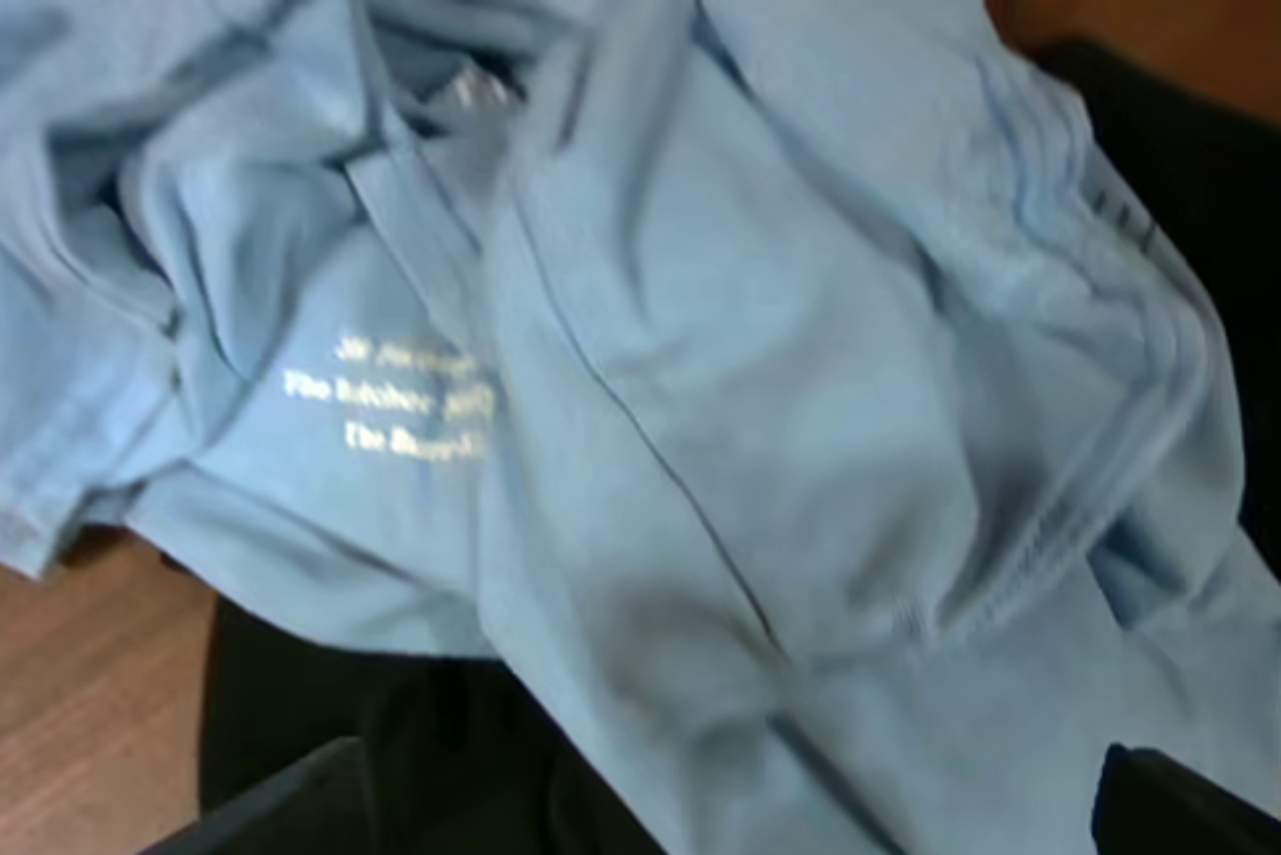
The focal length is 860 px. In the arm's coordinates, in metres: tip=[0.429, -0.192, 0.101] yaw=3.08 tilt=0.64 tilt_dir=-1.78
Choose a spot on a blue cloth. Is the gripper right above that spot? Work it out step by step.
Blue cloth: at (664, 372)
Spot straight below the gripper: (728, 742)
Offset right in the picture ≈ -0.013 m
Offset up in the picture ≈ 0.058 m
Picture right, in the arm's axes = (cos(yaw), sin(yaw)) = (cos(3.08), sin(3.08)) = (-0.998, 0.062)
Picture up, in the arm's axes = (-sin(yaw), cos(yaw)) = (-0.062, -0.998)
Move = offset right × picture right + offset up × picture up = -0.013 × (-0.998, 0.062) + 0.058 × (-0.062, -0.998) = (0.009, -0.059) m
Goal = tip + move = (0.429, -0.192) + (0.009, -0.059) = (0.438, -0.251) m
Distance to move = √(0.009² + (-0.059)²) = 0.060 m
Lined up (within 0.02 m)? 0.060 ≥ 0.02, so no
